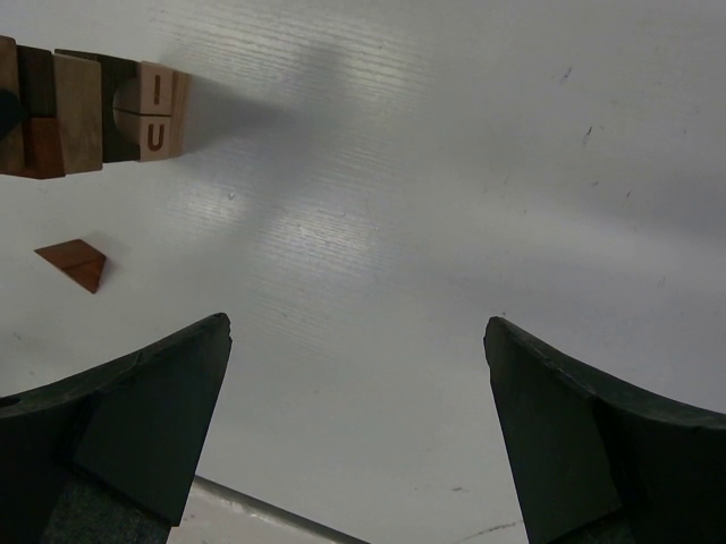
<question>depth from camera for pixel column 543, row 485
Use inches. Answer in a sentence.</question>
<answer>In camera coordinates, pixel column 543, row 485 has a depth of 3.8 in.</answer>
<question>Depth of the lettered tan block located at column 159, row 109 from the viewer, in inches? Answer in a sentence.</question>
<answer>The depth of the lettered tan block located at column 159, row 109 is 11.6 in.</answer>
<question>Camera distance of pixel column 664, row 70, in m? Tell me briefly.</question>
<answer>The depth of pixel column 664, row 70 is 0.240 m.</answer>
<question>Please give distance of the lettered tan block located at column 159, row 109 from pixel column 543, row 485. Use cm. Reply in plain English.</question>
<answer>Straight-line distance, the lettered tan block located at column 159, row 109 to pixel column 543, row 485: 30.7 cm.</answer>
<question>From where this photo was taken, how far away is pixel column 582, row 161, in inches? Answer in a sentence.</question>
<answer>Pixel column 582, row 161 has a depth from the camera of 10.4 in.</answer>
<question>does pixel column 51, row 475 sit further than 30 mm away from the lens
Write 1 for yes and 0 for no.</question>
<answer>1</answer>
